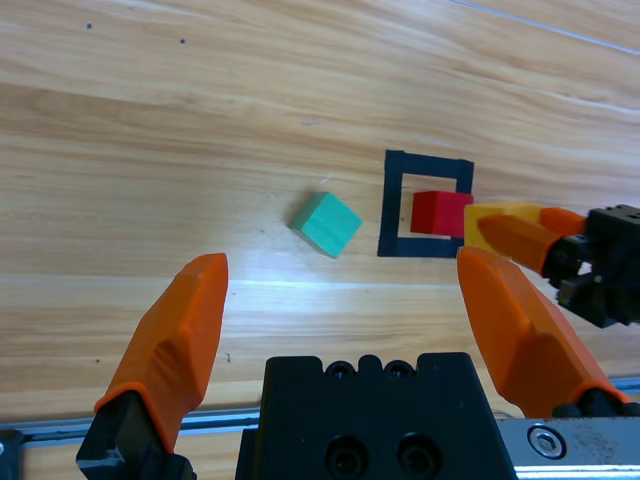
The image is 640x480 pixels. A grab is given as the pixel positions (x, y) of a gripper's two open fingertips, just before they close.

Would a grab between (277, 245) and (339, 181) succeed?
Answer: Yes

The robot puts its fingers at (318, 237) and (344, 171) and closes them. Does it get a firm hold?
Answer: No

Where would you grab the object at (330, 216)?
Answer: [[313, 262], [329, 185]]

